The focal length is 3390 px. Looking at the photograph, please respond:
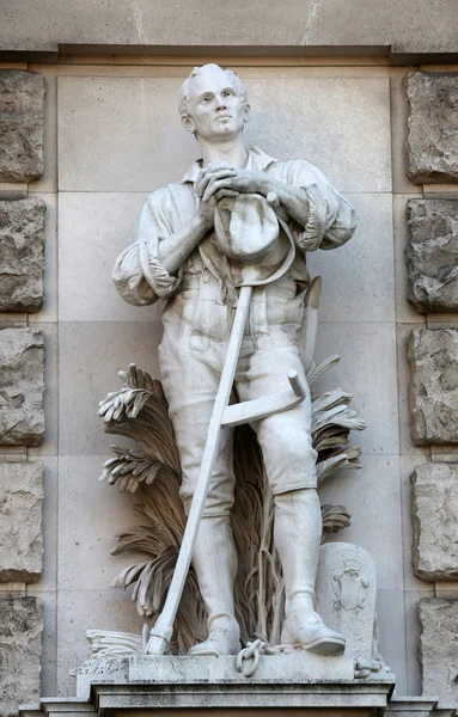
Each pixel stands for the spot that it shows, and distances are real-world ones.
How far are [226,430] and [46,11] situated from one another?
6.70 ft

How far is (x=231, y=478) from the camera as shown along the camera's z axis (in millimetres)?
11407

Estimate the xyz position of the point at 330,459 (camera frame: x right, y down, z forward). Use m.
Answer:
(0.35, 0.35, 11.71)

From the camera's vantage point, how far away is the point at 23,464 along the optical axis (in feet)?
39.1

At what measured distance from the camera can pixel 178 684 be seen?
10547mm

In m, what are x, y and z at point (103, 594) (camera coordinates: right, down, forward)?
(-0.44, 0.82, 11.81)

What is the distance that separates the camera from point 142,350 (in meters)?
12.2

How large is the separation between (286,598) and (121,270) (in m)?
1.32

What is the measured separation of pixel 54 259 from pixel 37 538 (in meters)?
1.11

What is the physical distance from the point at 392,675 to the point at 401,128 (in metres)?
2.54

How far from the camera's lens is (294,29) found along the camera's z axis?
1255 cm

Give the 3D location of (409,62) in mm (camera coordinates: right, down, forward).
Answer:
(672, -1102, 12628)

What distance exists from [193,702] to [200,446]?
43.7 inches

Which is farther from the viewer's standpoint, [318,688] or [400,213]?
[400,213]

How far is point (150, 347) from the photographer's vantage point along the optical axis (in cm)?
1218

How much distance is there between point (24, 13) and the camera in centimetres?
1249

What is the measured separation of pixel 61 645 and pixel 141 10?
245cm

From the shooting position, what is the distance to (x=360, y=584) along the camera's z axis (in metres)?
11.4

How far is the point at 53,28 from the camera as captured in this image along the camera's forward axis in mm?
12484
